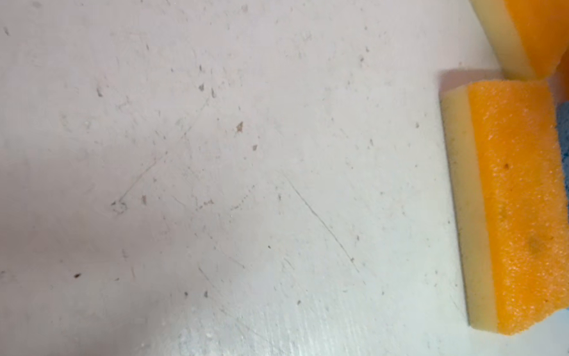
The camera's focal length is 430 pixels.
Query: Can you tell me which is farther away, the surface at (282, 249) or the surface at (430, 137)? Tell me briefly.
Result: The surface at (430, 137), I'd say.
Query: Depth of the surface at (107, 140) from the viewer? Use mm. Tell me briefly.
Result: It's about 135 millimetres away.
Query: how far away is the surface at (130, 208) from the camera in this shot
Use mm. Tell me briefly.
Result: Close to 137 millimetres.
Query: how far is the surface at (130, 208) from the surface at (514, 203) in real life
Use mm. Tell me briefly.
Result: Roughly 191 millimetres in a straight line.
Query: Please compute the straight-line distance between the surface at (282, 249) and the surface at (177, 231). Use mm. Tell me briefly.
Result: roughly 46 millimetres
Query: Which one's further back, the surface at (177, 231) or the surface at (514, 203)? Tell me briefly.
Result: the surface at (514, 203)
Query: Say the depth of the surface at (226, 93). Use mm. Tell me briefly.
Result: 164 millimetres.
